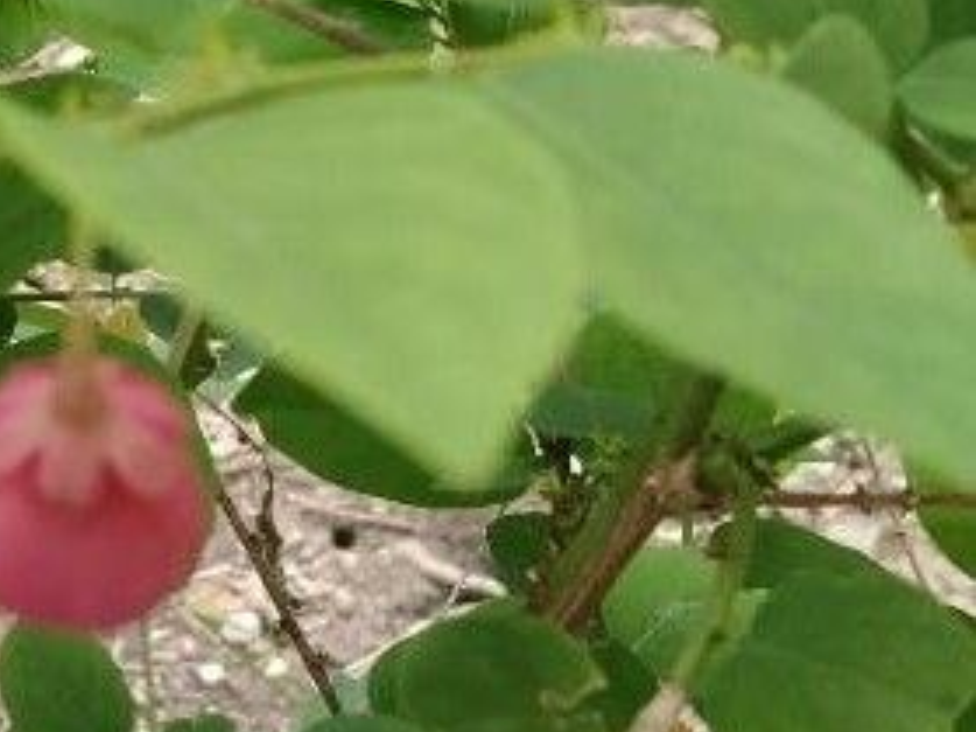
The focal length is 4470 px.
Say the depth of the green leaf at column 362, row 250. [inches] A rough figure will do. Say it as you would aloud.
six inches
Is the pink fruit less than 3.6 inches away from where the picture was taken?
no
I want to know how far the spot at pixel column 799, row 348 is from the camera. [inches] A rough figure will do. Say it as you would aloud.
seven inches
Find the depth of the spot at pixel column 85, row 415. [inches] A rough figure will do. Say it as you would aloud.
eight inches
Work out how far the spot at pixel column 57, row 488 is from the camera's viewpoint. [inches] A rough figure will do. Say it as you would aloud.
eight inches
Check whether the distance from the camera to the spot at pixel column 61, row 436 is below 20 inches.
yes
